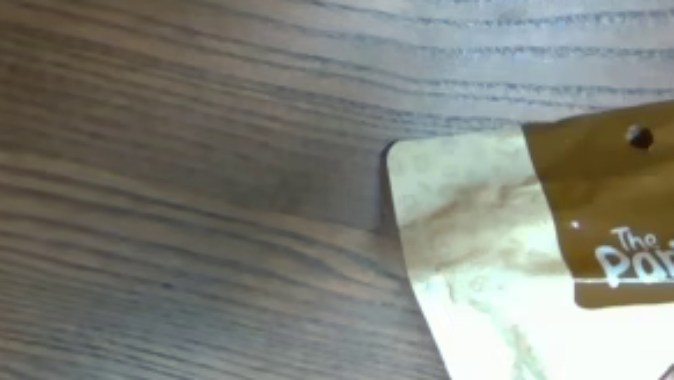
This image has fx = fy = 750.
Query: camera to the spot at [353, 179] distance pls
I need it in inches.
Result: 9.6 in
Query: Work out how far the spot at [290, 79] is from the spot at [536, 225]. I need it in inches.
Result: 3.4 in
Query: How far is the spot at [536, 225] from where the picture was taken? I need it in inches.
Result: 8.9 in
